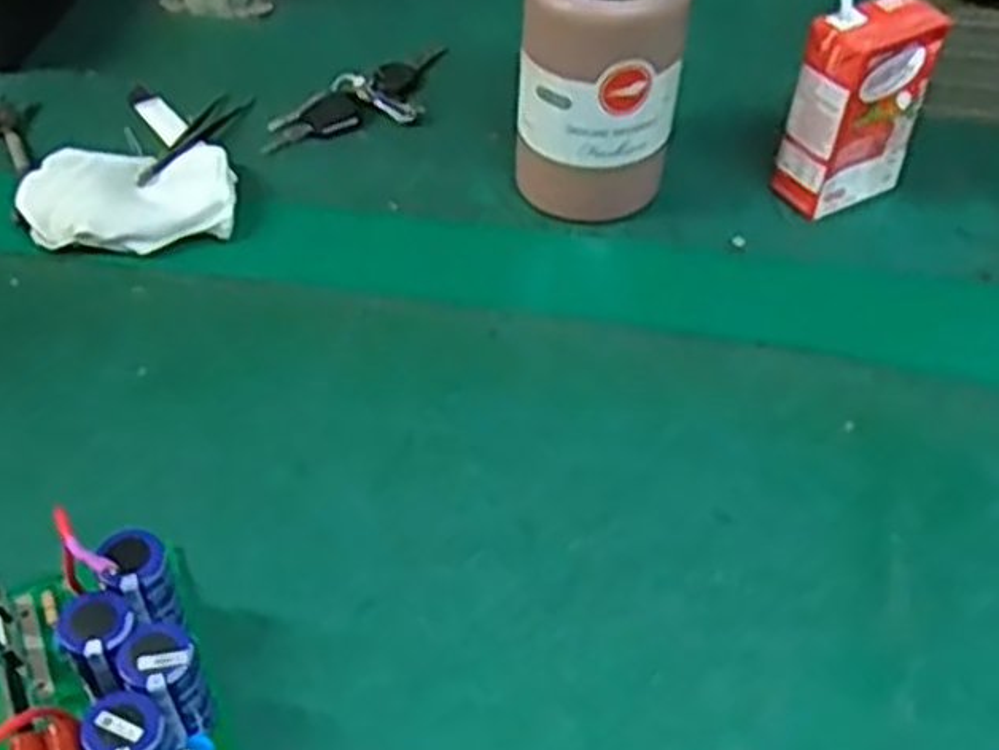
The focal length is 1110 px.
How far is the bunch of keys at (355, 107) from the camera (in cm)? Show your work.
Edge pixels: (265, 153), (446, 51)
True size ≈ 14.0 cm
Size in the image = √((446 − 265)² + (153 − 51)²) = 208 px
Depth = focal length × true size / size in the image = 1110 × 14.0 / 208 = 74.7 cm
